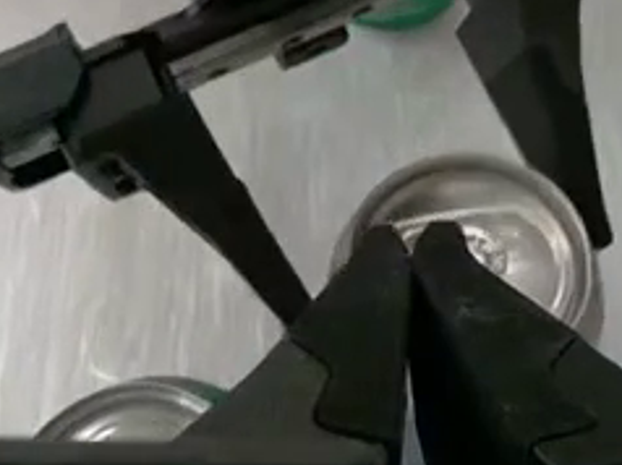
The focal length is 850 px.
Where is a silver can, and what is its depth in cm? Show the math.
Position in the image: (476, 192)
Opposite edges: (366, 201), (594, 257)
Size in pixels = sqrt((594 - 366)**2 + (257 - 201)**2) = 235 px
True size ~ 5.1 cm
Depth = focal length * true size / size in pixels = 850 * 5.1 / 235 = 18.4 cm
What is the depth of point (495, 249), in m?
0.18
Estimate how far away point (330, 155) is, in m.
0.34
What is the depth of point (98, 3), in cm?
40.0
